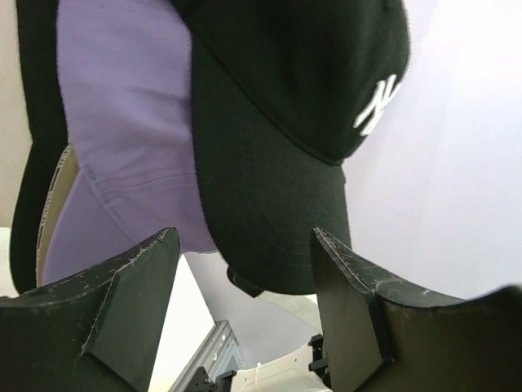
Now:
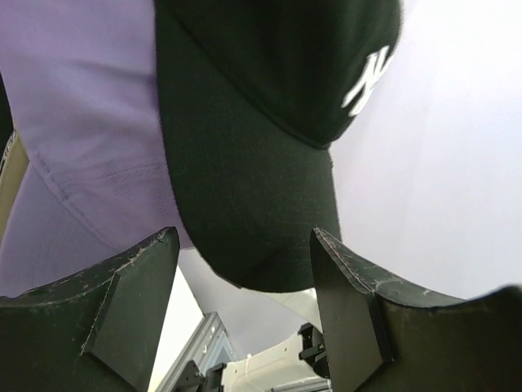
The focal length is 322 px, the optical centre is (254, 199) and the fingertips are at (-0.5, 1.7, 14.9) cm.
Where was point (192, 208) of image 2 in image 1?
[216, 214]
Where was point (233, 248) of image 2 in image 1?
[252, 252]
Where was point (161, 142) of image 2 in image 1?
[192, 155]
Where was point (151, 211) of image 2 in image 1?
[179, 215]
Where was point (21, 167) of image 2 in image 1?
[72, 175]
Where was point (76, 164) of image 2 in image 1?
[118, 173]
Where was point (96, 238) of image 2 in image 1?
[129, 238]
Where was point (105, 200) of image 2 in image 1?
[140, 205]
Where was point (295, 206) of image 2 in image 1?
[308, 216]
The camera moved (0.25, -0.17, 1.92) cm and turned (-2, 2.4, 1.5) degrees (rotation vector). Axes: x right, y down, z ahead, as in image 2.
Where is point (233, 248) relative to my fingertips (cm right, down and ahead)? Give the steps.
Match in image 1: (252, 252)
Lens distortion: small
With the camera's turn undone = (252, 252) rotated by (2, -2.4, -1.5) degrees = (240, 241)
Shift in x = 240 − 233 = 7 px, too small to triangulate
Estimated depth ≈ 14.2 cm
Right of the camera = (x − centre x) × depth / focal length = (233 − 254) × 14.2 / 322 = -0.9 cm
Down from the camera = (y − centre y) × depth / focal length = (248 − 199) × 14.2 / 322 = 2.2 cm
Offset = (right, down, depth) − fingertips = (-0.9, 2.2, 14.2) − (-0.5, 1.7, 14.9) = (-0.4, 0.5, -0.7) cm
Would the fingertips close on that exact spot? yes
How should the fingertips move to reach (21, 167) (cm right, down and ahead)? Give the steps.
Match in image 1: (72, 175)
Lens distortion: small
With the camera's turn undone = (72, 175) rotated by (2, -2.4, -1.5) degrees = (52, 168)
Shift in x = 52 − 21 = 31 px
Pixels from centre = 52 − 254 = -202 px
Depth = (focal length × move right − pixels from centre × move ahead) / shift = (322 × 0.25 − (-202) × 1.92) / 31 = (80.5 − (-387.84)) / 31 = 468.34 / 31 = 15.1 cm
Right of the camera ≈ -11.1 cm
Down from the camera ≈ -1.5 cm
Offset = (right, down, depth) − fingertips = (-11.1, -1.5, 15.1) − (-0.5, 1.7, 14.9) = (-10.6, -3.2, 0.2) cm
Would the fingertips close on that exact spot? no
